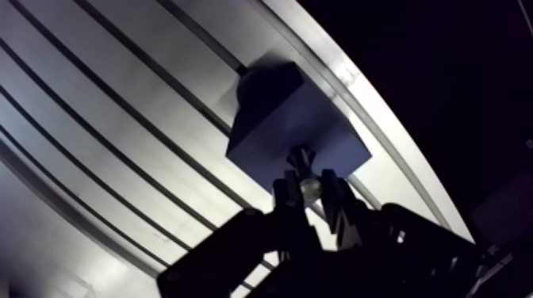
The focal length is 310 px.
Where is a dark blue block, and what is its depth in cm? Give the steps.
Pixel: (289, 117)
Endpoints: (247, 173), (327, 97)
Size in the image = √((327 − 247)² + (173 − 97)²) = 110 px
True size ≈ 7.5 cm
Distance = focal length × true size / size in the image = 310 × 7.5 / 110 = 21.1 cm
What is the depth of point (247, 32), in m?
0.236
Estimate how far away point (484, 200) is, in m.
0.878
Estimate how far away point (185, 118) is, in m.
0.273
